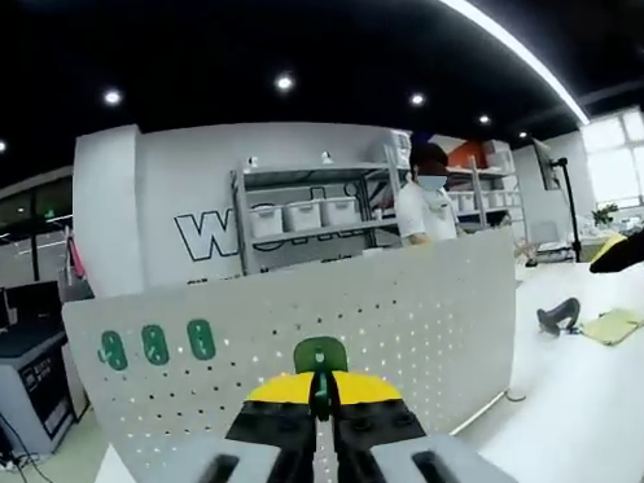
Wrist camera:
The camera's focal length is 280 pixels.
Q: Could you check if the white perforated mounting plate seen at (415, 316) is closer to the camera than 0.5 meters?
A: yes
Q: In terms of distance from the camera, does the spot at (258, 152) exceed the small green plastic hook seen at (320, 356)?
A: yes
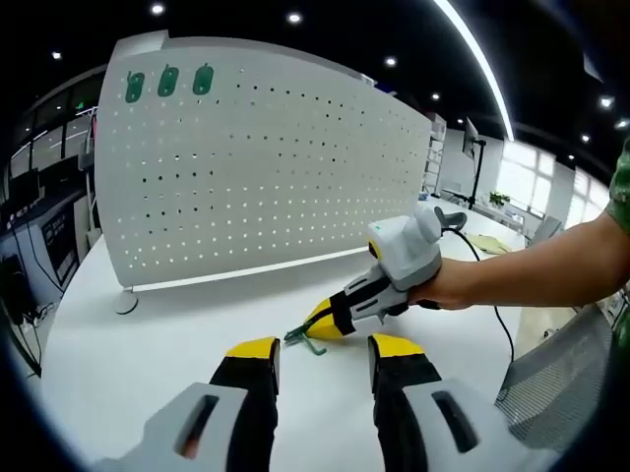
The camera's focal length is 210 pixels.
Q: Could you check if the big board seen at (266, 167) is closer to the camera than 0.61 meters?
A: yes
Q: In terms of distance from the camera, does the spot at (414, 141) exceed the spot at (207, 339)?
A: yes
